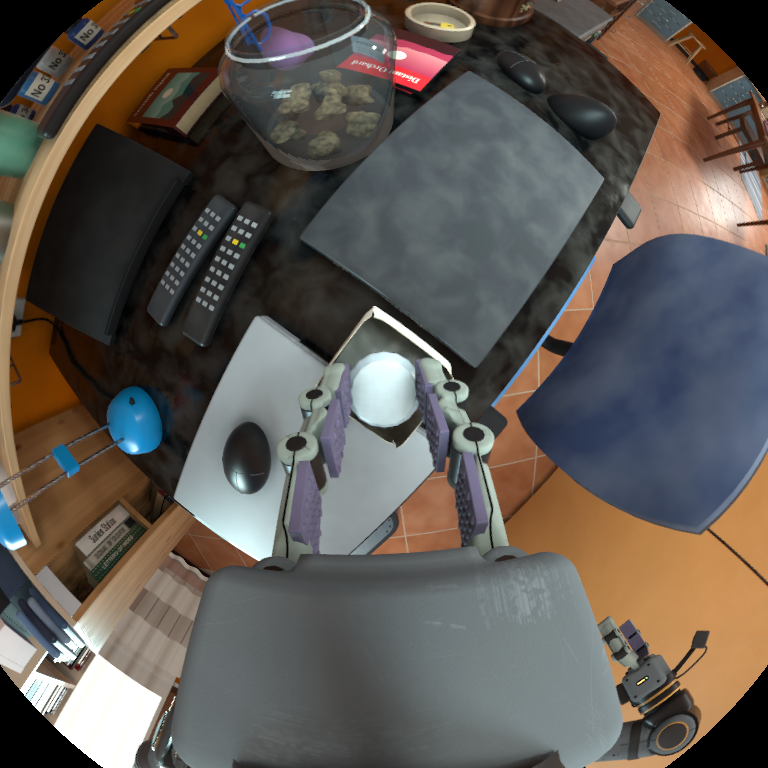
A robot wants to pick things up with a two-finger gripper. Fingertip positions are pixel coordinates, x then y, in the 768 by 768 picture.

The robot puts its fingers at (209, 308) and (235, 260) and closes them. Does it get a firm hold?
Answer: No

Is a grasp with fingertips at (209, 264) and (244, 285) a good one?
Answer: Yes

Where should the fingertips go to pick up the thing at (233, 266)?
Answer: [[201, 275], [258, 263]]

